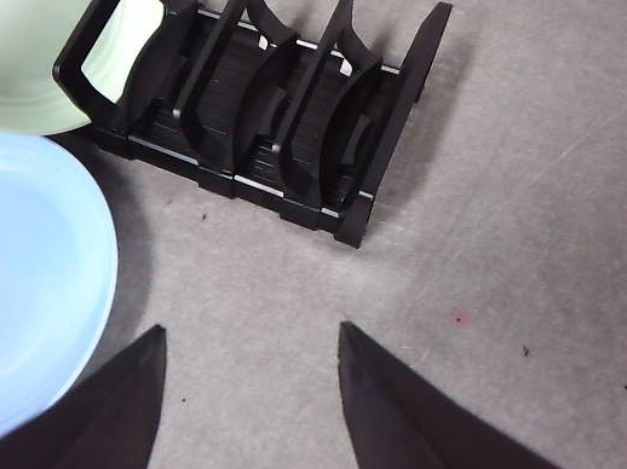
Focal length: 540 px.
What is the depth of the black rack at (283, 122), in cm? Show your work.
True span ≈ 18.0 cm
Opposite edges: (89, 4), (402, 125)
Span in the image = √((402 − 89)² + (125 − 4)²) = 336 px
Distance = focal length × true span / span in the image = 540 × 18.0 / 336 = 28.9 cm
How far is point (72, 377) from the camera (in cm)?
29.1
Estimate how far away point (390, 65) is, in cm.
34.0
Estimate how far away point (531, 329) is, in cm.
29.8
